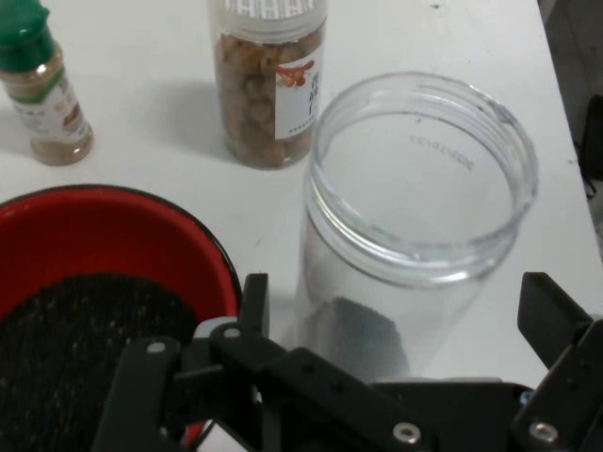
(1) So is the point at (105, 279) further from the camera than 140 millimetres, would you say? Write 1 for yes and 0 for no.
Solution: 1
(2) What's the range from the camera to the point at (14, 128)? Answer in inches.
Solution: 15.0 inches or so.
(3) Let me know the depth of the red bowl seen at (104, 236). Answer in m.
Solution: The depth is 0.299 metres.
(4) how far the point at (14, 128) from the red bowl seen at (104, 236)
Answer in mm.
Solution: That's roughly 139 millimetres.
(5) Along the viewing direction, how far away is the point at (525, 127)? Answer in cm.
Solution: Estimated at 40.3 centimetres.
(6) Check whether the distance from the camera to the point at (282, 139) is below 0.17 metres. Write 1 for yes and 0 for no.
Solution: 0
